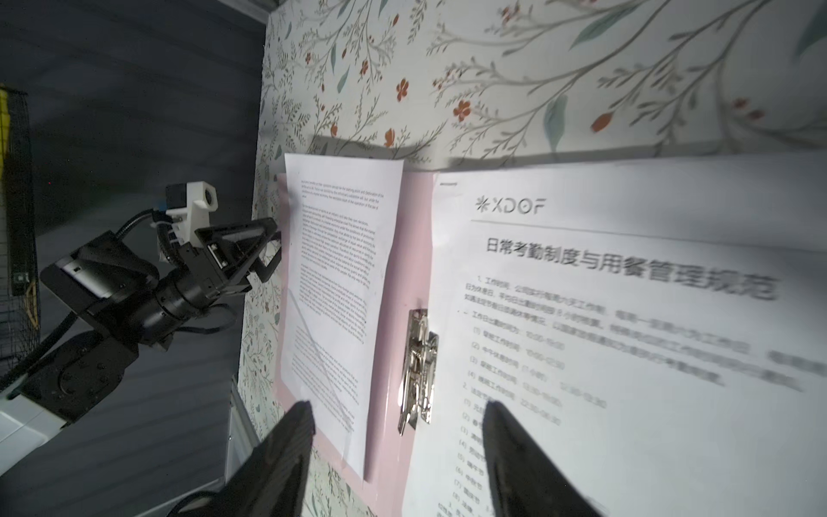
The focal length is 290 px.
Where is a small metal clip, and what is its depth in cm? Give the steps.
Location: (423, 341)
Opposite edges: (413, 427), (424, 309)
Span in pixels = √((424 − 413)² + (427 − 309)²) = 119 px
Physical span ≈ 9.3 cm
Depth = focal length × physical span ÷ span in pixels = 290 × 9.3 ÷ 119 = 22.7 cm
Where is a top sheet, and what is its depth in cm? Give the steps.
Location: (343, 192)
Opposite edges: (326, 436), (343, 158)
Span in pixels = √((343 − 326)² + (436 − 158)²) = 279 px
Physical span ≈ 30.2 cm
Depth = focal length × physical span ÷ span in pixels = 290 × 30.2 ÷ 279 = 31.4 cm
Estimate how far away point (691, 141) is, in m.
0.13
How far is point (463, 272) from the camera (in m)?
0.20
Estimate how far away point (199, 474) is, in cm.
70.3
